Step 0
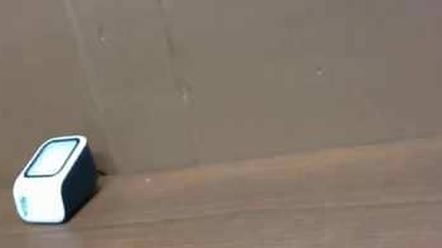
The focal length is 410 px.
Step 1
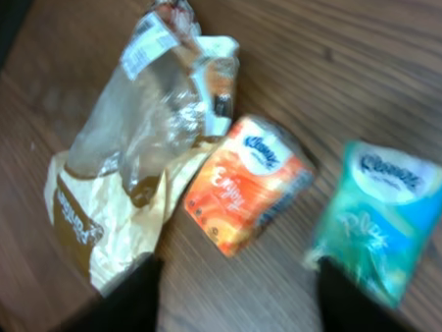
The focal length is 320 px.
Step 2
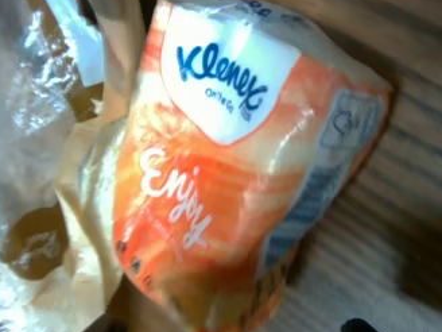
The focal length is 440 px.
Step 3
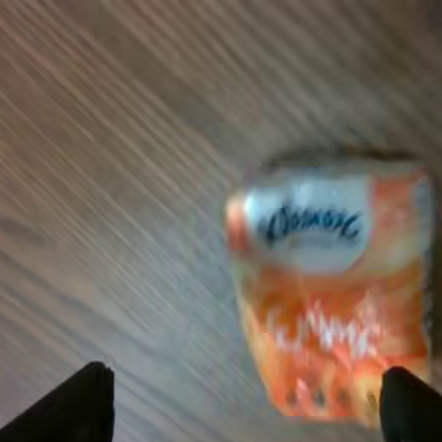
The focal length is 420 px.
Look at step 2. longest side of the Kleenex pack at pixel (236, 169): 0.077 metres.
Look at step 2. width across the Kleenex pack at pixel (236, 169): 0.052 metres.
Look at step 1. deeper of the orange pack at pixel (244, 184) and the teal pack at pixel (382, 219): The orange pack.
